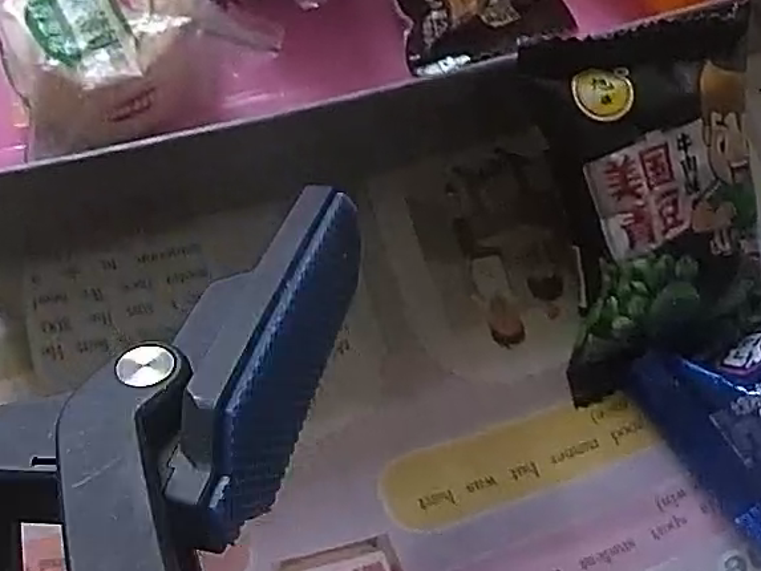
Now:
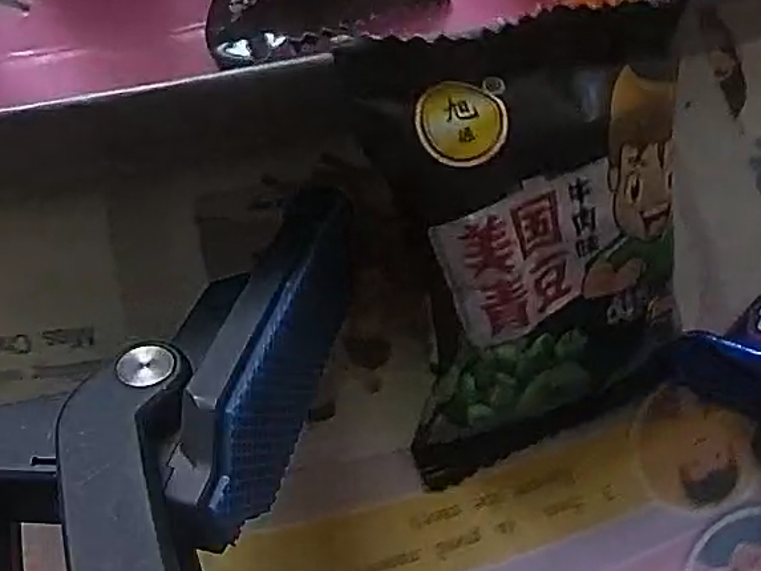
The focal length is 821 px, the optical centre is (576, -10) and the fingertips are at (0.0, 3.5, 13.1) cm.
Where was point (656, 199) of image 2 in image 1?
[739, 154]
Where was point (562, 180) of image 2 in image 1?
[672, 134]
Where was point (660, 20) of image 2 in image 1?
[731, 32]
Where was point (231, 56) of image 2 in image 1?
[429, 72]
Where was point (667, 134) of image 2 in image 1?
[742, 108]
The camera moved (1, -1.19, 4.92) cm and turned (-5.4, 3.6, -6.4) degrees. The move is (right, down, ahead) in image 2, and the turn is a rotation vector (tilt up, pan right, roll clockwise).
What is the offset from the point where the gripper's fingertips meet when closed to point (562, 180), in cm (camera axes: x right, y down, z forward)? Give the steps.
Same point in image 1: (672, 134)
Lens distortion: small
Without the rotation = (672, 134) rotated by (5.4, -3.6, 6.4) degrees = (607, 62)
Parallax in y = 62 - 180 = -118 px
Pixels from centre = 62 - (-10) = 72 px
Depth = (focal length * move down - pixels from centre * move ahead) / parallax = (821 * (-1.19) - 72 * 4.92) / (-118) = (-976.99 - 354.24) / (-118) = -1331.23 / (-118) = 11.3 cm
Right of the camera = (x - centre x) * depth / focal length = (562 - 576) * 11.3 / 821 = -0.2 cm
Down from the camera = (y - centre y) * depth / focal length = (180 - (-10)) * 11.3 / 821 = 2.6 cm
Offset = (right, down, depth) - fingertips = (-0.2, 2.6, 11.3) - (0.0, 3.5, 13.1) = (-0.2, -0.9, -1.8) cm
Is that point where the fingertips would close? maybe
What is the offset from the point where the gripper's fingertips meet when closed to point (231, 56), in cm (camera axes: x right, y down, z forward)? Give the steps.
Same point in image 1: (429, 72)
Lens distortion: too large to triangulate
Depth: about 11.3 cm
Right of the camera: about -5.1 cm
Down from the camera: about 1.0 cm
Offset = (right, down, depth) - fingertips = (-5.1, 1.0, 11.3) - (0.0, 3.5, 13.1) = (-5.1, -2.5, -1.8) cm
Is that point where the fingertips would close? no
